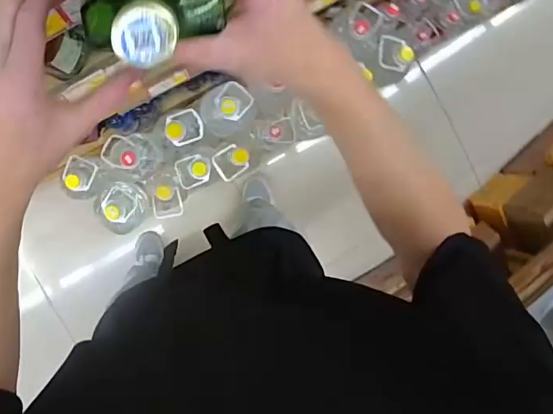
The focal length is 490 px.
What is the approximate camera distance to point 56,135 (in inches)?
12.47

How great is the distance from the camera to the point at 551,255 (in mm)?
1073

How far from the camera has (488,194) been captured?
5.498 ft

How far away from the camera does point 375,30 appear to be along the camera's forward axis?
1.380 meters

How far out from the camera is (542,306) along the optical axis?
1.006 metres

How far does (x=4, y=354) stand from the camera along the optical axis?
0.387 meters

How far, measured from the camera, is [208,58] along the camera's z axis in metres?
0.289

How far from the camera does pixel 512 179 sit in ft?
5.330

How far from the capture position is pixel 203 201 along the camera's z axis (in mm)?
1502
